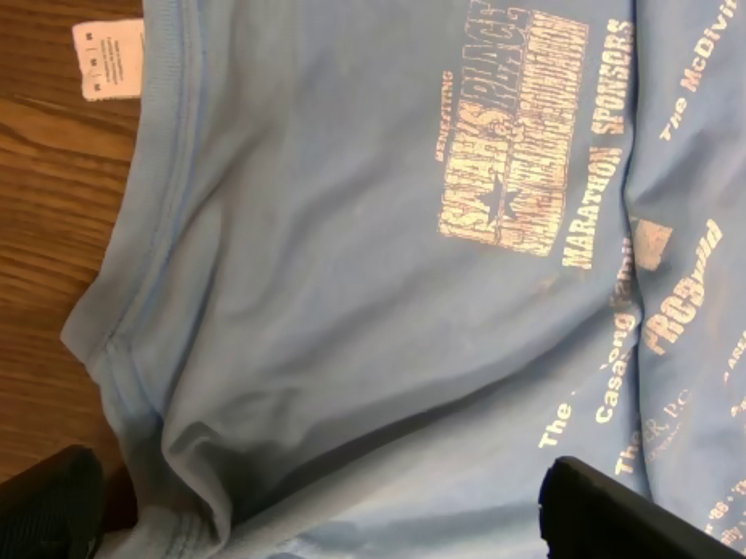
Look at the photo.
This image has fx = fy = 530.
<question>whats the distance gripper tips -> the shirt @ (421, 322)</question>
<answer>127 mm.</answer>
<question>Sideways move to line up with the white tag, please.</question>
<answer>77 mm to the left.</answer>
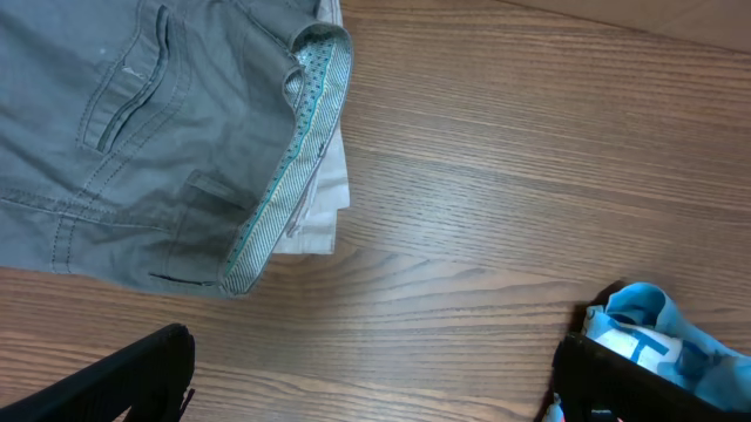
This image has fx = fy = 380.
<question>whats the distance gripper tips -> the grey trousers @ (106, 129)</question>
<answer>250 mm.</answer>
